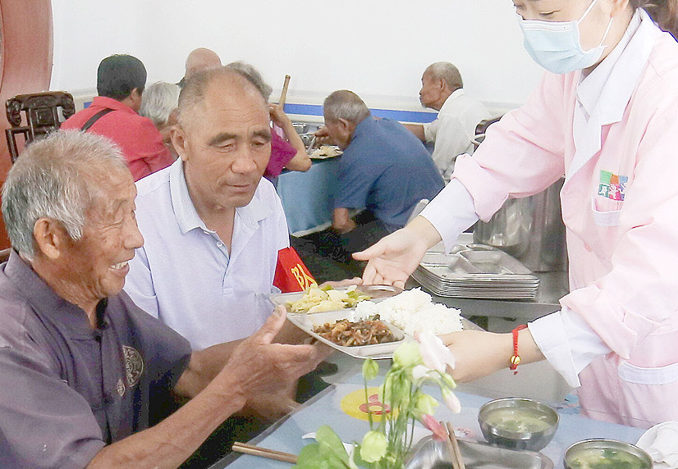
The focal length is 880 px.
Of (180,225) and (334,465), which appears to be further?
(180,225)

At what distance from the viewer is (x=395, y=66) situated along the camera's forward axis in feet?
22.3

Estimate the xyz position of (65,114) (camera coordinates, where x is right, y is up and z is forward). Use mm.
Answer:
(-1864, 818, 5908)

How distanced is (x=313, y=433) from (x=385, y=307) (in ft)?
1.45

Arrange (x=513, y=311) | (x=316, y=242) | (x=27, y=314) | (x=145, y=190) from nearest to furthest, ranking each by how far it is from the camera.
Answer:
1. (x=27, y=314)
2. (x=145, y=190)
3. (x=513, y=311)
4. (x=316, y=242)

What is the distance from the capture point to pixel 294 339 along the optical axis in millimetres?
2281

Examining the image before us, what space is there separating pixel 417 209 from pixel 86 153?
10.0 ft

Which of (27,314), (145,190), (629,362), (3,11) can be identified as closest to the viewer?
(27,314)

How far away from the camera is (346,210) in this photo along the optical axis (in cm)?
506

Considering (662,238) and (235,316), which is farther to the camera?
(235,316)

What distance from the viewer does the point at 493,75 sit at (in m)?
6.42

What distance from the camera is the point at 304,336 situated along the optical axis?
227 cm

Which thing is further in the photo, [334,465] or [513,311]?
[513,311]

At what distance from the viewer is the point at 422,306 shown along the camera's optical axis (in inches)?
91.1

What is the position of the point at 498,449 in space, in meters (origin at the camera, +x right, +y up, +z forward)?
(0.32, -0.44, 1.81)

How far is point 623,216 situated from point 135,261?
49.2 inches

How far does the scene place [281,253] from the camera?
9.14 ft

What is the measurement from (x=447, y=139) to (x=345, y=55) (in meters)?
1.29

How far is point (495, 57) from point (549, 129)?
403cm

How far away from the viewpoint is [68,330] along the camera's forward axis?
183 cm

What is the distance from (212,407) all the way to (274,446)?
0.22 metres

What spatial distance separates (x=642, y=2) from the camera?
2169 mm

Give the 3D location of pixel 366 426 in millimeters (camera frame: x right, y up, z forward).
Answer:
(62, -445, 2024)
